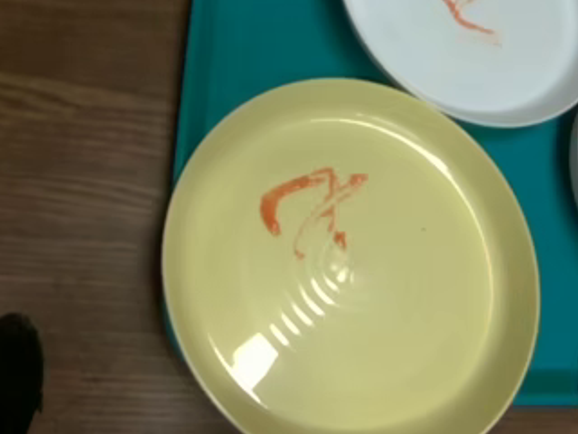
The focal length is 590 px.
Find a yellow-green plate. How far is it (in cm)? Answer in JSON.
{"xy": [353, 279], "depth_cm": 28.6}
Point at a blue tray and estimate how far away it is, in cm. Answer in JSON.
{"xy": [271, 38], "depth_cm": 33.0}
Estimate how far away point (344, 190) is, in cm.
30.1
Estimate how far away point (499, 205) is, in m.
0.309
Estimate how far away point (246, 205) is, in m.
0.283
